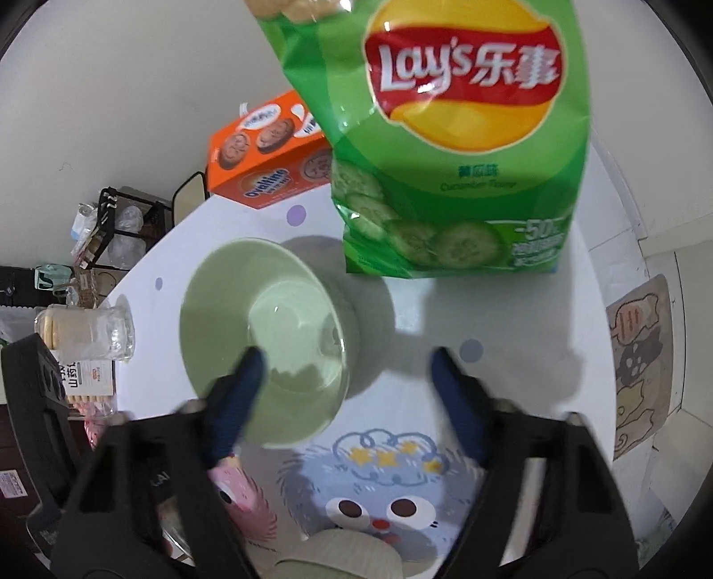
how about the cartoon cloth at column 512, row 321, is it farther than 30 centimetres from the camera
=> nope
Based on this photo, what's the distance between the pale green bowl at column 262, row 321 and the cartoon cloth at column 512, row 321? Use centimetres.
=> 16.8 centimetres
Give me the range from the camera to the orange Ovaltine box at column 267, row 147. Use centimetres.
=> 13.5 centimetres
